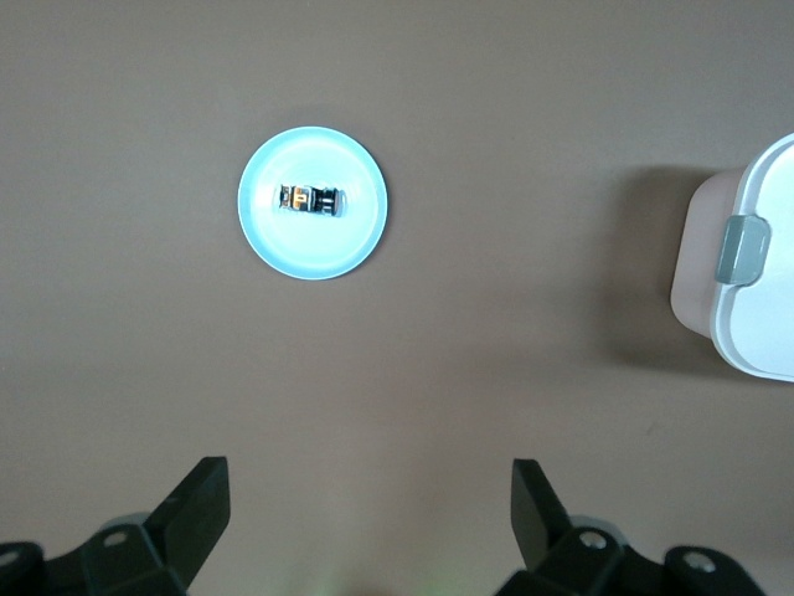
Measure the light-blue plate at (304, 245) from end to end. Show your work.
Real size ≈ 18.3 cm
Edge pixels: (312, 127), (312, 278)
Size in pixels = 278 − 127 = 151 px
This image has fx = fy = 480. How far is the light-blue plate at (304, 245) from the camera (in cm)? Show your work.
Distance = focal length × real size ÷ size in pixels = 480 × 18.3 ÷ 151 = 58.2 cm
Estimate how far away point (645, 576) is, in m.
0.100
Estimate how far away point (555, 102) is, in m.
0.578
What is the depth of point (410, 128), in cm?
58.8
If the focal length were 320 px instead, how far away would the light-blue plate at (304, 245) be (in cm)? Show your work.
Distance = focal length × real size ÷ size in pixels = 320 × 18.3 ÷ 151 = 38.8 cm
